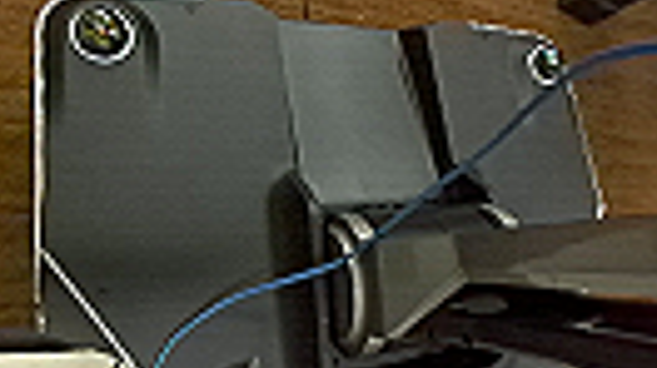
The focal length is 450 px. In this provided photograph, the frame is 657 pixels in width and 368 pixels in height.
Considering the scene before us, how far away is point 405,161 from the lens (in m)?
0.536

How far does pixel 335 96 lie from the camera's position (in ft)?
1.717

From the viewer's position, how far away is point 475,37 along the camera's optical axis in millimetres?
587

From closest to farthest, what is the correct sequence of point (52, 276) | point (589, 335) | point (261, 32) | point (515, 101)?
1. point (589, 335)
2. point (52, 276)
3. point (261, 32)
4. point (515, 101)

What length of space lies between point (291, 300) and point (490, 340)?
7.01 inches

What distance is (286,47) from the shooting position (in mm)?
517

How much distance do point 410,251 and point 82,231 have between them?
0.873 feet

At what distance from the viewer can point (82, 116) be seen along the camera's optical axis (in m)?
0.386

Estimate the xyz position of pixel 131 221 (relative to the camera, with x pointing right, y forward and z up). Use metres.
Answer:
(-0.169, 0.384, -0.032)

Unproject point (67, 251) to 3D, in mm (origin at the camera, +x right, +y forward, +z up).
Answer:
(-212, 362, -54)

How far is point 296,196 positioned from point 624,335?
281 millimetres

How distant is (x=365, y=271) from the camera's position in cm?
35.6

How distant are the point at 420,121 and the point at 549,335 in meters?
0.341

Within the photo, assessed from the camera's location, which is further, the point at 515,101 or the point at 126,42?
the point at 515,101

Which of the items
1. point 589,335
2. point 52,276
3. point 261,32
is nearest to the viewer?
point 589,335

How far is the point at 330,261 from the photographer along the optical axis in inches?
15.16

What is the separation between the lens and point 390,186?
0.518 metres

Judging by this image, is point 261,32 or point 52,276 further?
point 261,32

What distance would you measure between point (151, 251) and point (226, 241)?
63mm

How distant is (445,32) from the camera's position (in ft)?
1.868

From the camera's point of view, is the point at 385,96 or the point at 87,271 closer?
the point at 87,271

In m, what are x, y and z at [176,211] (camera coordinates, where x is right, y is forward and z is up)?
(-0.135, 0.398, -0.024)

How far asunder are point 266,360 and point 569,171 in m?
0.468
